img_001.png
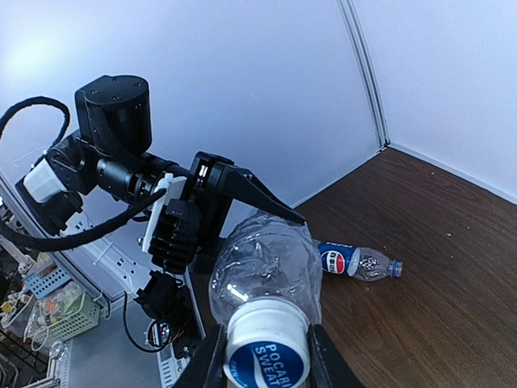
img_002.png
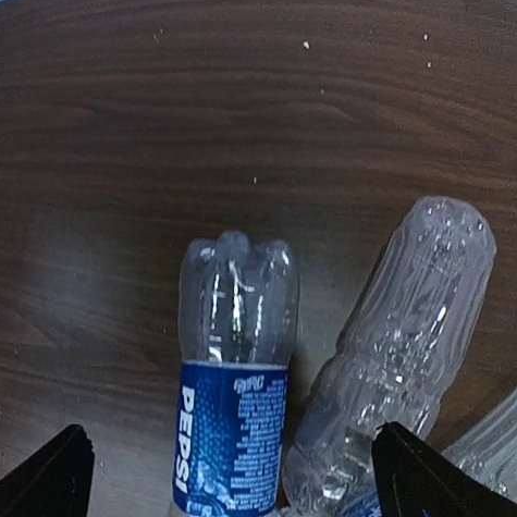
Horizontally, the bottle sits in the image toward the right.
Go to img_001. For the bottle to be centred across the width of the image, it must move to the left.
